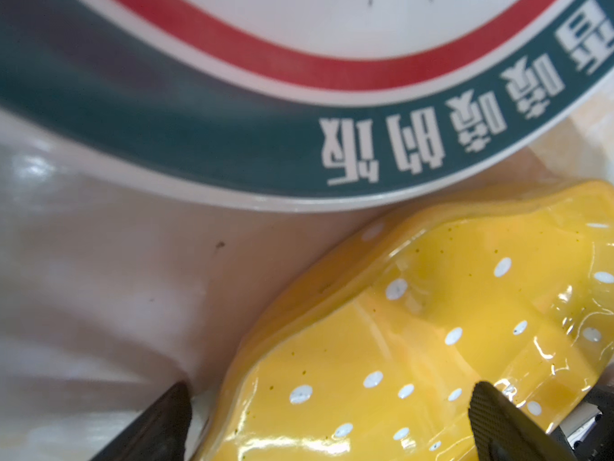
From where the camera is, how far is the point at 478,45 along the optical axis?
0.206 feet

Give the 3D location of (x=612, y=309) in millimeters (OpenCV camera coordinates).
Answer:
(137, 33, 126)

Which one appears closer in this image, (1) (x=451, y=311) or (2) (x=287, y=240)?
(2) (x=287, y=240)

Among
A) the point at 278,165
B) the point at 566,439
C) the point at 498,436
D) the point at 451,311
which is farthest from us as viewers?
the point at 566,439

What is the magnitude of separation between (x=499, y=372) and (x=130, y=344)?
0.152 m

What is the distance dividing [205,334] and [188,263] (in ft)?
0.080

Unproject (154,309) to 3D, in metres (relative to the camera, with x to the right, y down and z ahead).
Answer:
(-0.039, 0.019, 0.084)

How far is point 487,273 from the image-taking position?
0.105 metres

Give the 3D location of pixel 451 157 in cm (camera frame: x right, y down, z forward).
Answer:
(3.2, -1.5, 6.5)

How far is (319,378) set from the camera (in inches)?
4.18

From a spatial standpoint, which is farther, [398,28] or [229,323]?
[229,323]

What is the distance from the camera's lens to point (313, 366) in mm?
103

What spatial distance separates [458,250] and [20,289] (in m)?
0.114

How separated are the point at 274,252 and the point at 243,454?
0.071m

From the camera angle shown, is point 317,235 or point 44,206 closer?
point 44,206

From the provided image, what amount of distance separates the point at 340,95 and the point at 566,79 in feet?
0.175

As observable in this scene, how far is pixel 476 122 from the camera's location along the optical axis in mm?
65

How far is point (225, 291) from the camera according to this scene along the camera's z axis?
88 mm

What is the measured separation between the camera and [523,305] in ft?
0.396

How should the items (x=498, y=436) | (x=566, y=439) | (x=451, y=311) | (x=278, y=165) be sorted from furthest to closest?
1. (x=566, y=439)
2. (x=451, y=311)
3. (x=498, y=436)
4. (x=278, y=165)

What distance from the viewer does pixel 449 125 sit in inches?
2.53

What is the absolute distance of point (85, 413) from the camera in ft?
0.312
